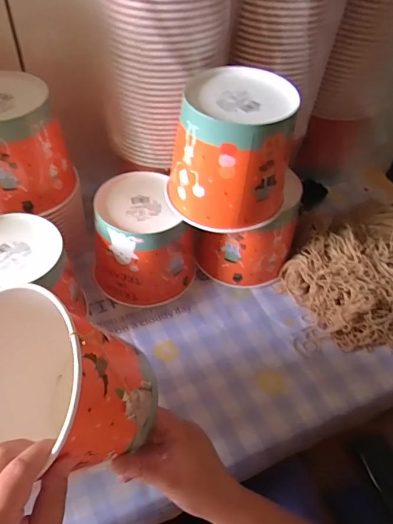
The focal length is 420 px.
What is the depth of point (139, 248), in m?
0.555
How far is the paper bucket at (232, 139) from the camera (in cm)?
51.7
